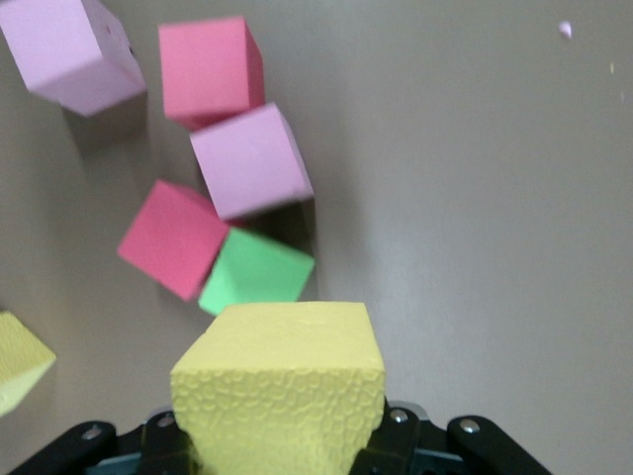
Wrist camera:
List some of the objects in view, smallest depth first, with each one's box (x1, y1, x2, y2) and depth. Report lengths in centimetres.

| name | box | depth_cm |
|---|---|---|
| pink foam block | [191, 104, 314, 220] | 25.1 |
| pink foam block | [159, 17, 265, 131] | 25.2 |
| green foam block | [199, 229, 315, 315] | 25.3 |
| pink foam block | [118, 180, 229, 301] | 25.5 |
| pink foam block | [0, 0, 145, 116] | 25.6 |

